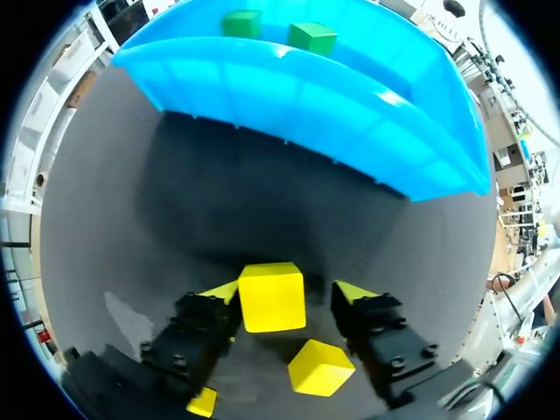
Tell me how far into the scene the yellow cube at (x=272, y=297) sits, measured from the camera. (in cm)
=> 7.8 cm or so.
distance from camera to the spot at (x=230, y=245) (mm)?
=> Close to 108 mm.
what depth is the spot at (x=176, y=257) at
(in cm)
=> Maybe 10.2 cm.
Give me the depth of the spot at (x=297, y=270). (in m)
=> Looks like 0.085 m.
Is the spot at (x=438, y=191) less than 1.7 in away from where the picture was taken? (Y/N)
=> N.
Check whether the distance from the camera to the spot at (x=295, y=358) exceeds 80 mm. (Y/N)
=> Y.
